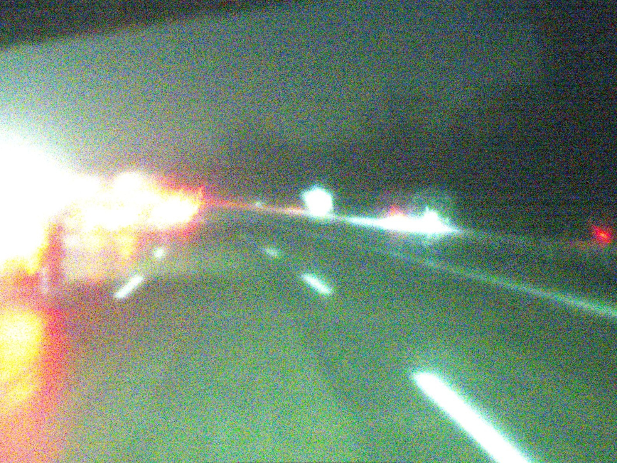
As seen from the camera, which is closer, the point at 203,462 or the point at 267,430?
the point at 203,462

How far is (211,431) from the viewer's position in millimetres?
8817

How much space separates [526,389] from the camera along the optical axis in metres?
10.8

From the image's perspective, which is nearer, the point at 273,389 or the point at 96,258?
the point at 273,389

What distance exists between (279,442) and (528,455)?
157 cm

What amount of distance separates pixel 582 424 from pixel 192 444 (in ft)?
9.27

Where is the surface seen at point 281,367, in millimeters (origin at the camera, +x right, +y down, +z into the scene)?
(-247, 1229, 12053)

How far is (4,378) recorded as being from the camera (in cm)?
1090

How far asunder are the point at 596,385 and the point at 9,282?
9.91 meters

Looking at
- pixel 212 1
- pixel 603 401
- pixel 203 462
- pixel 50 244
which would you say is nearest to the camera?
pixel 203 462

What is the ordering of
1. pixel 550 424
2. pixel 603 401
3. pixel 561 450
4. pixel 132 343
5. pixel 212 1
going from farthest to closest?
pixel 212 1 → pixel 132 343 → pixel 603 401 → pixel 550 424 → pixel 561 450

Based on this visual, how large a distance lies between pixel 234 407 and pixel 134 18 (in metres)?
16.7

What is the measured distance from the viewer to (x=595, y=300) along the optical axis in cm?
2126

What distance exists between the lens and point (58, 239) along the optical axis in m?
18.8

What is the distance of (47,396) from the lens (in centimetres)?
1038

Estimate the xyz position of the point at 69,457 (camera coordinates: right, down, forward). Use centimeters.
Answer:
(-142, 133, 785)

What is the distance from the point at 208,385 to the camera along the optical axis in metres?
11.0

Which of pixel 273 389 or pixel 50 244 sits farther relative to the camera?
pixel 50 244

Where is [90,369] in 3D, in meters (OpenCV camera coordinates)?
(-1.99, 1.25, 12.02)

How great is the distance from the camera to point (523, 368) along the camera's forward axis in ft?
40.8

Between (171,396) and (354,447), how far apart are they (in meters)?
2.32

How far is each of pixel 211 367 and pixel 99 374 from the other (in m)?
1.07

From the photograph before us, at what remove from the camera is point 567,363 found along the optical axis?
1278 cm
